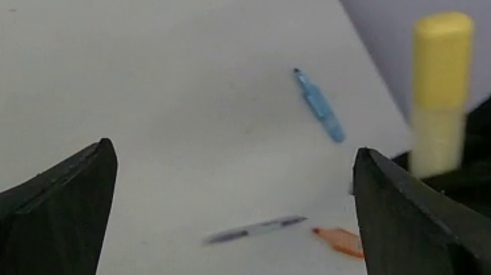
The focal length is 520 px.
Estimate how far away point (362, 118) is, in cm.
77.2
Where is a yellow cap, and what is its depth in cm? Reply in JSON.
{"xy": [441, 35], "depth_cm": 20.5}
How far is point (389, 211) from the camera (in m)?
0.113
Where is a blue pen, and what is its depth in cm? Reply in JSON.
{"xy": [312, 92], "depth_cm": 71.7}
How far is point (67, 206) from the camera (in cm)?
11.3
